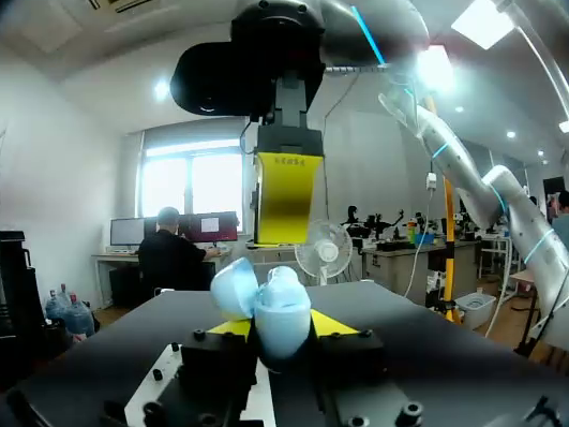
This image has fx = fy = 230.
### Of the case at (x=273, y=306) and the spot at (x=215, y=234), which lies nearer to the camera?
the case at (x=273, y=306)

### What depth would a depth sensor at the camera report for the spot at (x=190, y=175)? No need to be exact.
about 285 cm

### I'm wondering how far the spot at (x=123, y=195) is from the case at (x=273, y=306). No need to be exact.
about 343 cm

